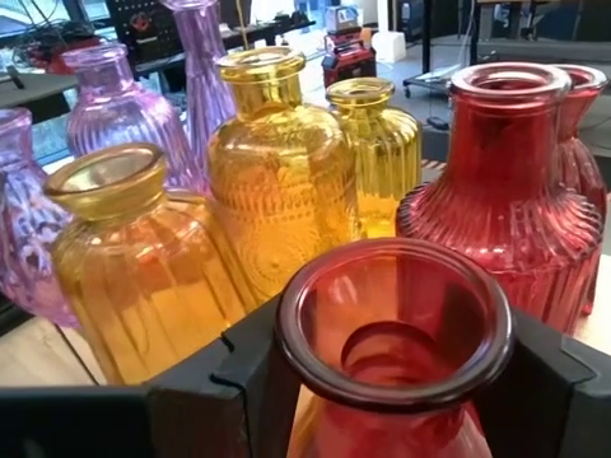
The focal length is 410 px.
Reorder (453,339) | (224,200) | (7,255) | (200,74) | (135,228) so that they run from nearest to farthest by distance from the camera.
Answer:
(453,339) → (135,228) → (224,200) → (7,255) → (200,74)

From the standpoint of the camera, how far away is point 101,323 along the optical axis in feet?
0.440

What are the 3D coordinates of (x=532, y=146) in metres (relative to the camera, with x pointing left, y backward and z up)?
(-0.057, -0.098, 0.021)

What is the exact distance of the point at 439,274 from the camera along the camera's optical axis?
85 mm

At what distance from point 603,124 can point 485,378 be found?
10.683 feet

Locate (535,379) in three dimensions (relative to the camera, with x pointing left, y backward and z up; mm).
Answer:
(-39, -66, -25)

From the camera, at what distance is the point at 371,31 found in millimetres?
4255

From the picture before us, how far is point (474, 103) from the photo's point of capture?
0.099 meters

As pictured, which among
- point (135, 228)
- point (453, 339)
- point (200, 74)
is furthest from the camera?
point (200, 74)

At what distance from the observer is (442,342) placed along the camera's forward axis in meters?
0.088

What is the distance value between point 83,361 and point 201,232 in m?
0.356

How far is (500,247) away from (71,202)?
0.122 meters

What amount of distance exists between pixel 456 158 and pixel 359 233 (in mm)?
91

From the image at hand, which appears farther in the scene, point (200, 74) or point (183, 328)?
point (200, 74)

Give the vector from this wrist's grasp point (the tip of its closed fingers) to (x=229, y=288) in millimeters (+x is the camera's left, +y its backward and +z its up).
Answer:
(47, -42, -2)

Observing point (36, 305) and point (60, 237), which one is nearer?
point (60, 237)

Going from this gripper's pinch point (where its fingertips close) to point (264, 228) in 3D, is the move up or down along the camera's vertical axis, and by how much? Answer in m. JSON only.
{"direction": "up", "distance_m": 0.019}

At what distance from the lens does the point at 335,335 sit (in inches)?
3.59

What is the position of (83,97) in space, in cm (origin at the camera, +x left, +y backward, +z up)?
(12.0, -23.7, 7.2)

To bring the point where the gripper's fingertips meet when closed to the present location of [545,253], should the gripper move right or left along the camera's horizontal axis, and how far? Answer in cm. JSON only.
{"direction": "right", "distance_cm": 4.1}

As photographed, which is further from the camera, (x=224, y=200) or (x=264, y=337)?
(x=224, y=200)

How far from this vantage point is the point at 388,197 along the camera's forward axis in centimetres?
21.7

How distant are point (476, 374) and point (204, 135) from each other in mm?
248

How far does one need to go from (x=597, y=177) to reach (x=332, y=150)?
0.351 feet

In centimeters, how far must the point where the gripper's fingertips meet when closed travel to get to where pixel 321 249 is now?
7.2

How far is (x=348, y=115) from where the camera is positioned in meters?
0.211

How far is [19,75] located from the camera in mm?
916
